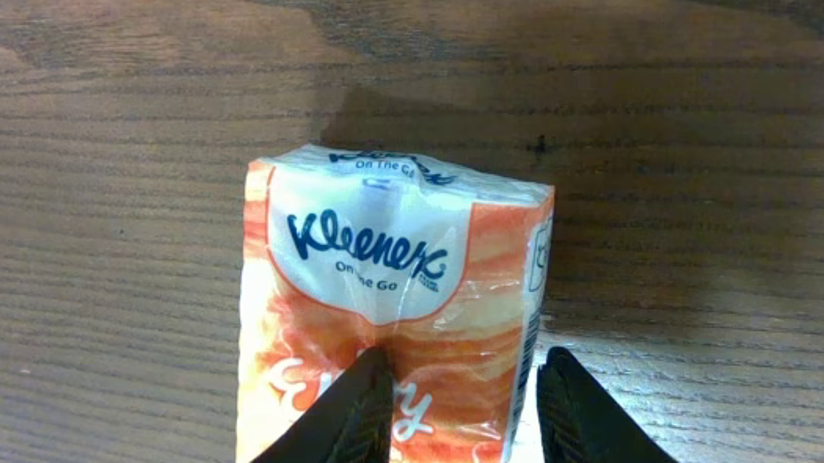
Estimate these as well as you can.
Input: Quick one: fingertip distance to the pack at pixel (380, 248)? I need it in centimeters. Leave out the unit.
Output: 3.2
